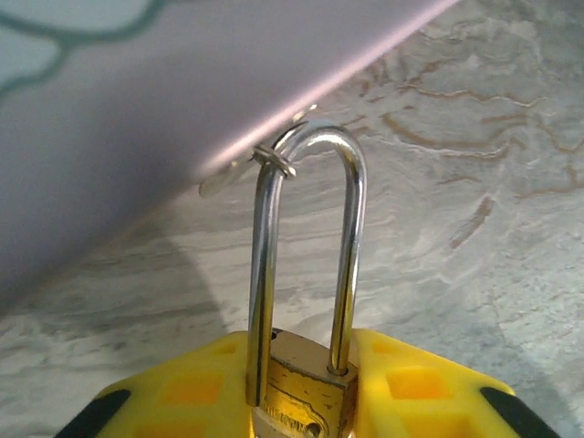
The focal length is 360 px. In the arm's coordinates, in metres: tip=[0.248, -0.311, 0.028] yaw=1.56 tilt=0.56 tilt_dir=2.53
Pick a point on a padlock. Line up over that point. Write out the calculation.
Padlock: at (294, 397)
Spot straight below the gripper: (301, 354)
Offset right in the image ≈ -0.008 m
Offset up in the image ≈ -0.003 m
Image right, in the arm's axes = (cos(yaw), sin(yaw)) = (cos(1.56), sin(1.56)) = (0.011, 1.000)
Image up, in the arm's axes = (-sin(yaw), cos(yaw)) = (-1.000, 0.011)
Move = offset right × image right + offset up × image up = -0.008 × (0.011, 1.000) + (-0.003) × (-1.000, 0.011) = (0.003, -0.008) m
Target = tip + move = (0.248, -0.311) + (0.003, -0.008) = (0.251, -0.319) m
Distance to move = √(0.003² + (-0.008)²) = 0.009 m
Lined up already (within 0.02 m)? 0.009 < 0.02, so yes
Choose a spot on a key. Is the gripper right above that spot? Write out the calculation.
Key: at (222, 183)
Spot straight below the gripper: (301, 354)
Offset right in the image ≈ -0.019 m
Offset up in the image ≈ 0.045 m
Image right, in the arm's axes = (cos(yaw), sin(yaw)) = (cos(1.56), sin(1.56)) = (0.011, 1.000)
Image up, in the arm's axes = (-sin(yaw), cos(yaw)) = (-1.000, 0.011)
Move = offset right × image right + offset up × image up = -0.019 × (0.011, 1.000) + 0.045 × (-1.000, 0.011) = (-0.045, -0.019) m
Target = tip + move = (0.248, -0.311) + (-0.045, -0.019) = (0.203, -0.330) m
Distance to move = √((-0.045)² + (-0.019)²) = 0.049 m
Lined up (within 0.02 m)? 0.049 ≥ 0.02, so no
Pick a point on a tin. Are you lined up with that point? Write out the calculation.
Tin: at (137, 100)
Spot straight below the gripper: (301, 354)
Offset right in the image ≈ -0.041 m
Offset up in the image ≈ 0.064 m
Image right, in the arm's axes = (cos(yaw), sin(yaw)) = (cos(1.56), sin(1.56)) = (0.011, 1.000)
Image up, in the arm's axes = (-sin(yaw), cos(yaw)) = (-1.000, 0.011)
Move = offset right × image right + offset up × image up = -0.041 × (0.011, 1.000) + 0.064 × (-1.000, 0.011) = (-0.064, -0.040) m
Target = tip + move = (0.248, -0.311) + (-0.064, -0.040) = (0.184, -0.351) m
Distance to move = √((-0.064)² + (-0.040)²) = 0.075 m
Lined up (within 0.02 m)? 0.075 ≥ 0.02, so no
